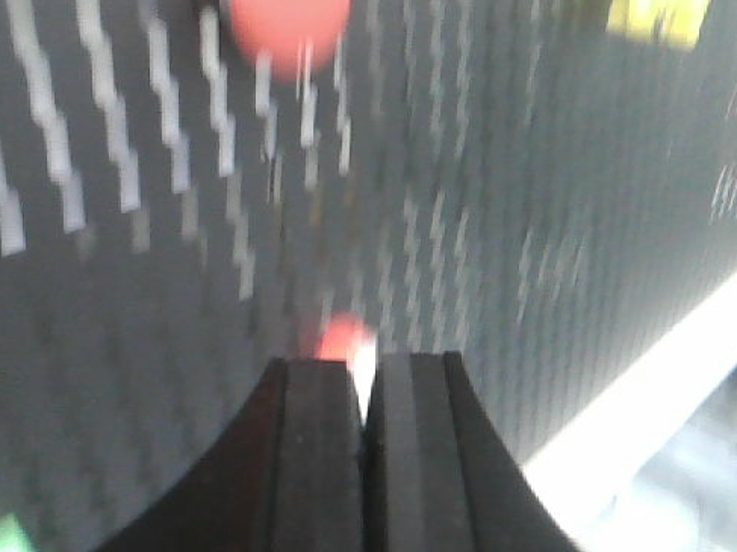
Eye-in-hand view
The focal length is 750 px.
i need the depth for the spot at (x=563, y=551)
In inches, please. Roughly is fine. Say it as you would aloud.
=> three inches
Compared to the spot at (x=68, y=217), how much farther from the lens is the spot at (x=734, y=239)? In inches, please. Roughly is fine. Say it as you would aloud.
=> fifteen inches
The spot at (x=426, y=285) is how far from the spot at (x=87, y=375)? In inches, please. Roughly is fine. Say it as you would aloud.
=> six inches
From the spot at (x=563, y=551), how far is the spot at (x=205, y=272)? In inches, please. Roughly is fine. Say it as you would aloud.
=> seven inches
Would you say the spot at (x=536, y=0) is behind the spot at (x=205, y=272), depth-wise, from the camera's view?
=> yes
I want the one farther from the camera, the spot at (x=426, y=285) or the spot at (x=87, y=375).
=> the spot at (x=426, y=285)
